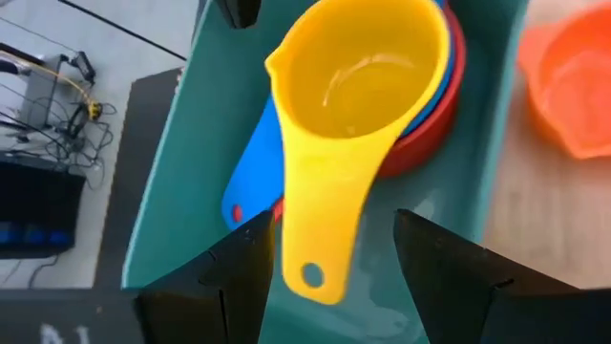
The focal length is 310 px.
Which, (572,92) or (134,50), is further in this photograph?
(134,50)

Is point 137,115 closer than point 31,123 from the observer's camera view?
Yes

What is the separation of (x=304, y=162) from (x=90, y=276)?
2.019 m

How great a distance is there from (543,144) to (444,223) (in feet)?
0.192

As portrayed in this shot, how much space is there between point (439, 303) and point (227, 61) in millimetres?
162

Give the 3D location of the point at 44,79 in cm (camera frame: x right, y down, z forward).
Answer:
(-182.9, -66.2, 212.3)

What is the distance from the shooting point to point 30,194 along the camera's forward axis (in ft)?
5.419

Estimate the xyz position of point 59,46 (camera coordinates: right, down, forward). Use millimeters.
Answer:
(-1964, -1019, 2419)

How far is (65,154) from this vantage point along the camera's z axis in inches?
78.19

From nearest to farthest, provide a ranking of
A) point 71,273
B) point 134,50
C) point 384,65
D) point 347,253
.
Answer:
point 347,253
point 384,65
point 71,273
point 134,50

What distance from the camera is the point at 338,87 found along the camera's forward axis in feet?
0.508

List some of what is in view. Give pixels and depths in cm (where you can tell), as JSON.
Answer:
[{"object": "red cup", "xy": [434, 134]}, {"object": "blue cup", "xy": [250, 177], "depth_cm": 15.6}, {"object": "yellow measuring cup", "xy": [358, 71], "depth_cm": 15.2}]

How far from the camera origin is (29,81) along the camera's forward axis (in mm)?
2216

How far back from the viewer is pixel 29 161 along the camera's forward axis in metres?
1.740

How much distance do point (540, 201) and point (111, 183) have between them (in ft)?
6.632

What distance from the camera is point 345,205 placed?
0.120 meters

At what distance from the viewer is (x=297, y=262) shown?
13.0cm

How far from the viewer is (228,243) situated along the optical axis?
0.079 metres
